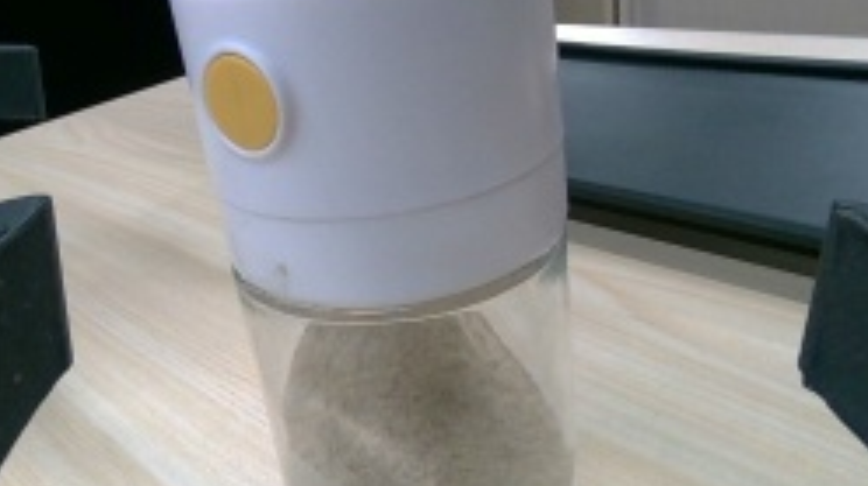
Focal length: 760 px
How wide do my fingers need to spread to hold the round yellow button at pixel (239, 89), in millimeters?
It measures about 14 millimeters.
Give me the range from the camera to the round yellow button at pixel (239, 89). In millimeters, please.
Looks like 106 millimeters.
